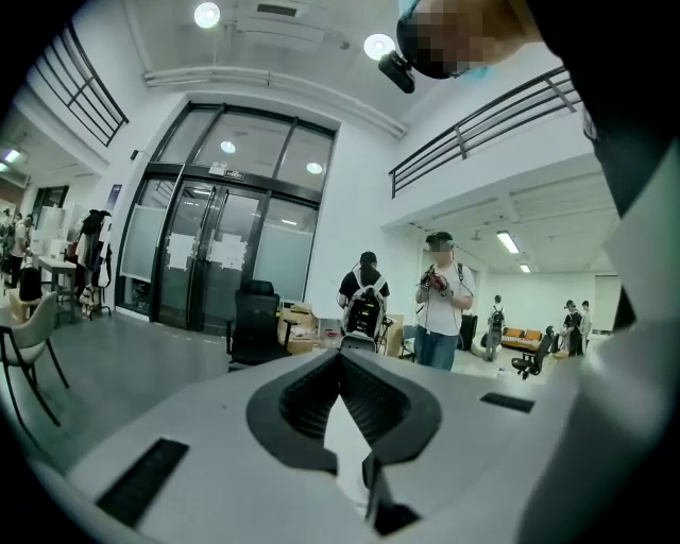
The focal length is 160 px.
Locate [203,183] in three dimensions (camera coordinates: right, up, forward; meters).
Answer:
(-2.370, 1.518, 2.058)

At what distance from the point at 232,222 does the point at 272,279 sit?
118.3 centimetres

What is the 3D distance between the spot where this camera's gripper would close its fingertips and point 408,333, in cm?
337.2

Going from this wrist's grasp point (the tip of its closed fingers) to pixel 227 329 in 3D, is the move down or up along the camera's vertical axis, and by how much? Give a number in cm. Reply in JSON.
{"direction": "down", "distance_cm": 48.3}

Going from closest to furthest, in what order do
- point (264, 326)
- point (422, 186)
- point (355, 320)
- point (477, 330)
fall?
point (355, 320) → point (264, 326) → point (422, 186) → point (477, 330)

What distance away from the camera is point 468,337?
366.7cm

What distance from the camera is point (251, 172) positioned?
2.391 metres

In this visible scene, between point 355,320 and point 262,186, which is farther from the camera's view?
point 262,186

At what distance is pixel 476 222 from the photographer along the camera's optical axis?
2398mm

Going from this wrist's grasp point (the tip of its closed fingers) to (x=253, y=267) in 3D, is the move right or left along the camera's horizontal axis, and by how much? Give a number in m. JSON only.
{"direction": "left", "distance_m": 1.424}

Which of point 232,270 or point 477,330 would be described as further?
point 477,330

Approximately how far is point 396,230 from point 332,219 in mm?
1396

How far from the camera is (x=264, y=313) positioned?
5.683ft

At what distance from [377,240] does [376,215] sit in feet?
1.657

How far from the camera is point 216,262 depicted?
2197mm

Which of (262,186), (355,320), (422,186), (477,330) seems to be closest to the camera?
(355,320)

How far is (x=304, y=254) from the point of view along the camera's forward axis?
9.079ft

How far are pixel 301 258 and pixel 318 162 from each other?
6.589 ft

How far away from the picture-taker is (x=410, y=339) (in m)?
2.822

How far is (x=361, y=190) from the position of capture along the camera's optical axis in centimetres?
286.2

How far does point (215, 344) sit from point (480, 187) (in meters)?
3.979

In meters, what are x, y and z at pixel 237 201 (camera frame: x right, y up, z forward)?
(-1.750, 1.182, 2.320)

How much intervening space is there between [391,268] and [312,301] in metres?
1.647

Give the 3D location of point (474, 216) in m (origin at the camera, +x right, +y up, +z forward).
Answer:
(2.312, 0.950, 2.225)

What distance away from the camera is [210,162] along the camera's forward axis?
211.6 cm

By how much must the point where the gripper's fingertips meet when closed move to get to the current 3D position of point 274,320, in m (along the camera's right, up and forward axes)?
(-0.796, -0.537, 1.678)

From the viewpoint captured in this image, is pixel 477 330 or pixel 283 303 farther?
pixel 477 330
